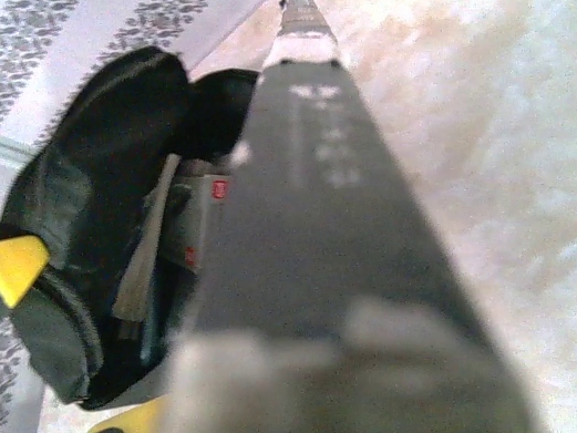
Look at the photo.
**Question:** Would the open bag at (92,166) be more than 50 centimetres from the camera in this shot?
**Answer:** no

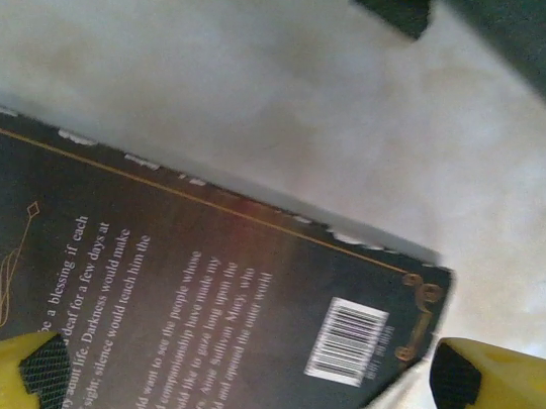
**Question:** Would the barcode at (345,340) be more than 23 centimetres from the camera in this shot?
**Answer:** no

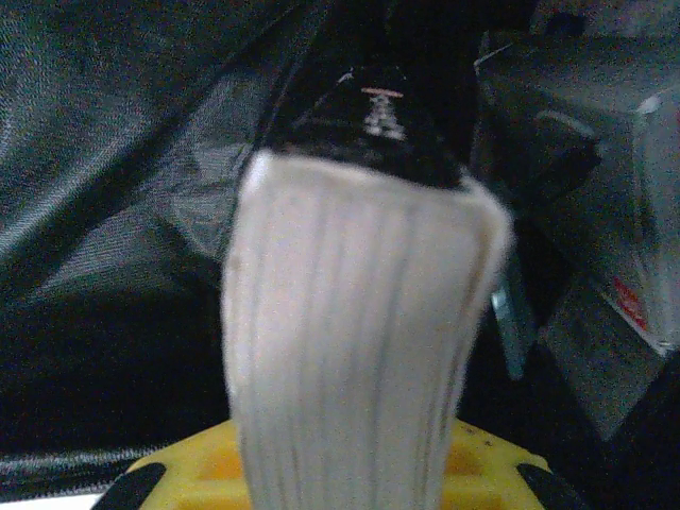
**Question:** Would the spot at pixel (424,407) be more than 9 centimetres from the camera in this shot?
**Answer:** no

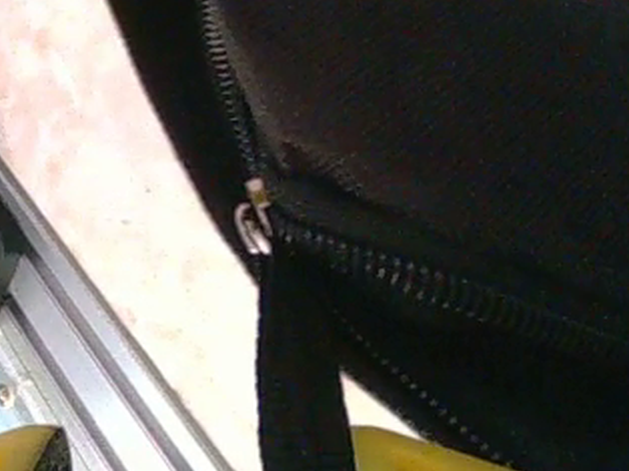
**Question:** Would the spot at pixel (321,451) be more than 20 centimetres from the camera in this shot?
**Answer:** no

